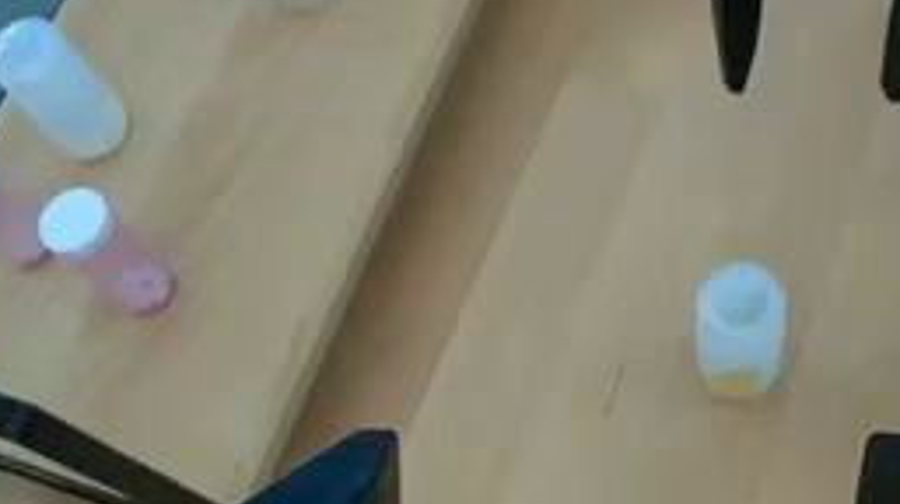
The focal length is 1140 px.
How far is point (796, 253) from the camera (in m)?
0.478
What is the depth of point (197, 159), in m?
0.491
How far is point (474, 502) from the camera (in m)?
0.455
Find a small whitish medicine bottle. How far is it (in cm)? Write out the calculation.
Pixel: (36, 64)
Edges: (4, 30), (111, 150)
Size in pixels = sqrt((111 - 4)^2 + (150 - 30)^2) = 161 px
True size ≈ 6.5 cm
Distance = focal length * true size / size in pixels = 1140 * 6.5 / 161 = 46.0 cm
